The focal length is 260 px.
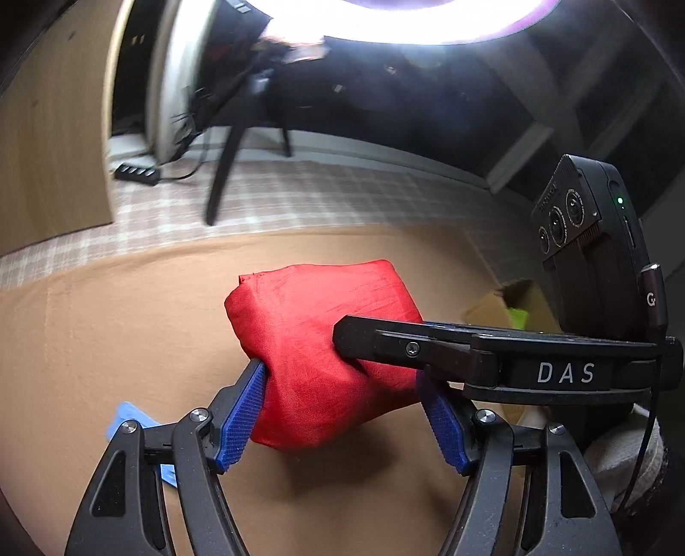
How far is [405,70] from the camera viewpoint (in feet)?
1.080

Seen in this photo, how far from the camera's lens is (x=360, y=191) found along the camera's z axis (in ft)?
1.239

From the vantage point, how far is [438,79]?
360 mm

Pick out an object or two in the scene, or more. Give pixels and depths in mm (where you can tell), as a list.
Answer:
- tan felt mat (107, 333)
- red fabric pouch (313, 342): 114 mm

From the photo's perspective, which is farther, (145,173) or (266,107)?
(266,107)

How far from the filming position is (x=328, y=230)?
0.295 m

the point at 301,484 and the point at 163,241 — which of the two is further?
the point at 163,241

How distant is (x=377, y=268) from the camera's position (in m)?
0.153

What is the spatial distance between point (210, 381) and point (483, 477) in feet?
0.581

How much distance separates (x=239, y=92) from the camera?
0.626ft

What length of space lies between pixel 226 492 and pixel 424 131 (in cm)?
65.0

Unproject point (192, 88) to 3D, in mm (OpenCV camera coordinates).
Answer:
(-167, -222, 187)

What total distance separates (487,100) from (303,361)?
68.1cm

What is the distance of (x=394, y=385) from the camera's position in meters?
0.116

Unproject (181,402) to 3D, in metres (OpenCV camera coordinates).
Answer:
(-0.113, 0.078, 0.146)

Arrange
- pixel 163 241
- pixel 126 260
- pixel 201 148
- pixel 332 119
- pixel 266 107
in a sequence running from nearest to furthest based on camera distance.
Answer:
pixel 126 260 < pixel 163 241 < pixel 201 148 < pixel 266 107 < pixel 332 119

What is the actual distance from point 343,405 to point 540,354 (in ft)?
0.267

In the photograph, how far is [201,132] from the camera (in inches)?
9.12
